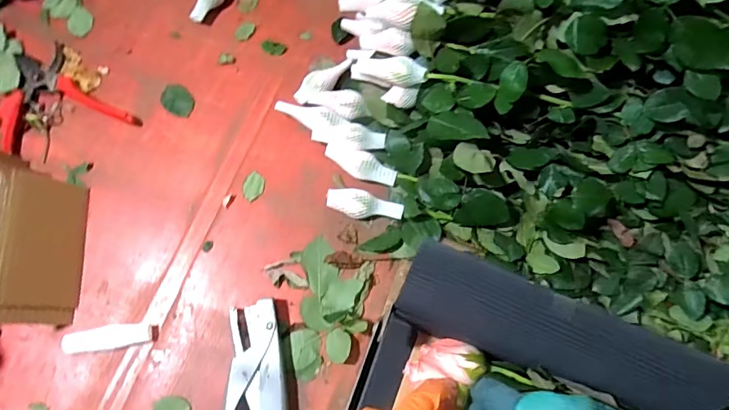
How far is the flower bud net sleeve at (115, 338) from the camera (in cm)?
49.6
